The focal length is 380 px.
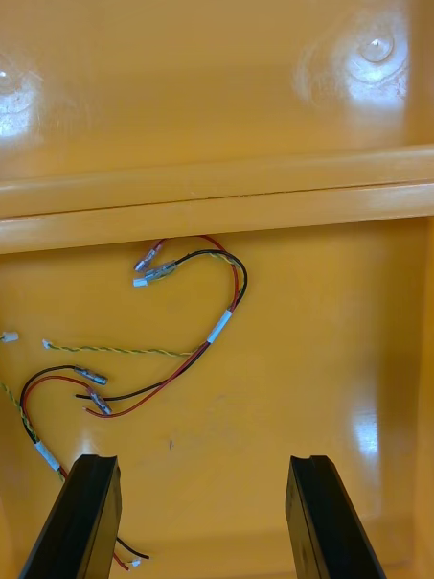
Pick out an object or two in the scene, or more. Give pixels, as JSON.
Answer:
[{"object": "cables", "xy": [217, 332]}]

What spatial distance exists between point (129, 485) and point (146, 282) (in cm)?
15.0

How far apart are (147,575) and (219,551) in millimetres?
60

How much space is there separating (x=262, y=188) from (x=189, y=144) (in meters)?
0.076

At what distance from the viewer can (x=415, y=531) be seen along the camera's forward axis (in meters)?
0.286

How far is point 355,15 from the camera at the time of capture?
0.204 m

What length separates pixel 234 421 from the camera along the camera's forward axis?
0.853 ft

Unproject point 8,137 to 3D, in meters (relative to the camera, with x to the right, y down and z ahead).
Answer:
(-0.119, -0.086, 0.208)

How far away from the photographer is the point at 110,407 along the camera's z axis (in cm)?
25.2

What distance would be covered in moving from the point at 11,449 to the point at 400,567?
0.989 feet

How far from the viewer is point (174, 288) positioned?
23.5 centimetres

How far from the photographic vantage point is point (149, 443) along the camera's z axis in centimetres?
26.1

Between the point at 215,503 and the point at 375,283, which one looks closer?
the point at 375,283

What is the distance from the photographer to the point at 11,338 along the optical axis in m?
0.235

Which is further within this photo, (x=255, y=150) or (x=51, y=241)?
(x=255, y=150)

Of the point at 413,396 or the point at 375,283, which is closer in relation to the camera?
the point at 375,283

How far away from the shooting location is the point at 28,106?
20.5 cm

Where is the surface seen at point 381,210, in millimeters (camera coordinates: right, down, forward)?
(72, -35, 167)
